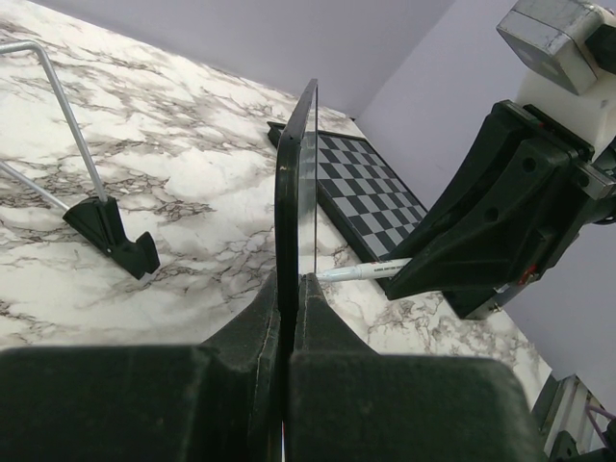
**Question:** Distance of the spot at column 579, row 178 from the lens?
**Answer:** Around 0.186 m.

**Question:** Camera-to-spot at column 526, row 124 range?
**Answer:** Around 0.198 m.

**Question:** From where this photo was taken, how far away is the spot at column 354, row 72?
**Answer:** Around 0.847 m.

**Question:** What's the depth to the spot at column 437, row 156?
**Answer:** Around 0.851 m.

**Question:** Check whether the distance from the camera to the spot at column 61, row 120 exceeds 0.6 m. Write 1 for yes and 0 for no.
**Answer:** 0

